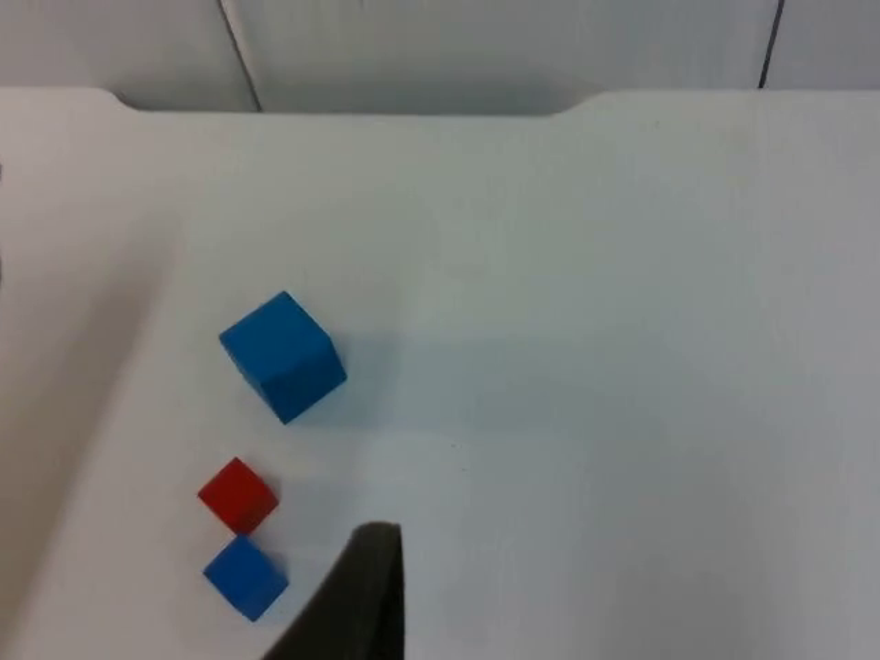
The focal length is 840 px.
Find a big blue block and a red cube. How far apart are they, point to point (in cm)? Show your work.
Big blue block: at (279, 349), depth ≈ 48.7 cm
Red cube: at (239, 498), depth ≈ 46.8 cm
Gap in the image plane ≈ 8.5 cm
Depth gap = 48.7 - 46.8 = 1.9 cm
Straight-line distance = √(gap in the image plane² + depth gap²) = √(8.5² + 1.9²) = 8.7 cm
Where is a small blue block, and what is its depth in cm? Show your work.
Position in the image: (242, 574)
Edge pixels: (221, 553), (272, 603)
Apparent size = √((272 - 221)² + (603 - 553)²) = 71 px
True size ≈ 3.9 cm
Depth = focal length · true size / apparent size = 840 · 3.9 / 71 = 46.1 cm
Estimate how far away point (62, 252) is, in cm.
62.4
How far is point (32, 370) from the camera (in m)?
0.566
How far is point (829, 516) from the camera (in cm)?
44.8
